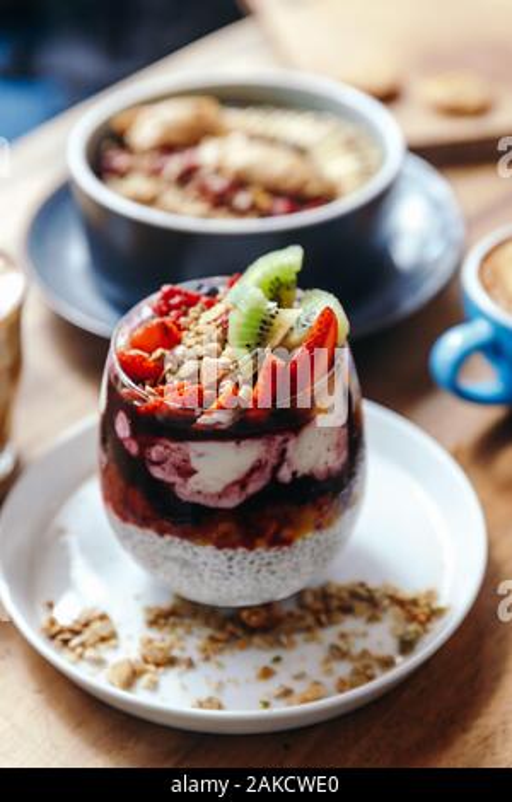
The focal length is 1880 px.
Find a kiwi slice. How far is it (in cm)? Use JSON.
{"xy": [272, 277], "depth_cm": 65.3}
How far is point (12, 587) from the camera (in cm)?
69.7
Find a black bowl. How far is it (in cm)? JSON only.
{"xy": [219, 241], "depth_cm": 80.5}
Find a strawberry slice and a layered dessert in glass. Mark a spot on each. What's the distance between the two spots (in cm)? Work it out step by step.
Strawberry slice: pixel (314, 352), depth ≈ 63.3 cm
Layered dessert in glass: pixel (234, 434), depth ≈ 62.9 cm
Offset in the image plane ≈ 3.9 cm
Depth offset = 63.3 - 62.9 = 0.4 cm
Straight-line distance = sqrt(offset in the image plane^2 + depth offset^2) = sqrt(3.9^2 + 0.4^2) = 3.9 cm
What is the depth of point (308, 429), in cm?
63.9
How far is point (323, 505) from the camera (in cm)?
66.2
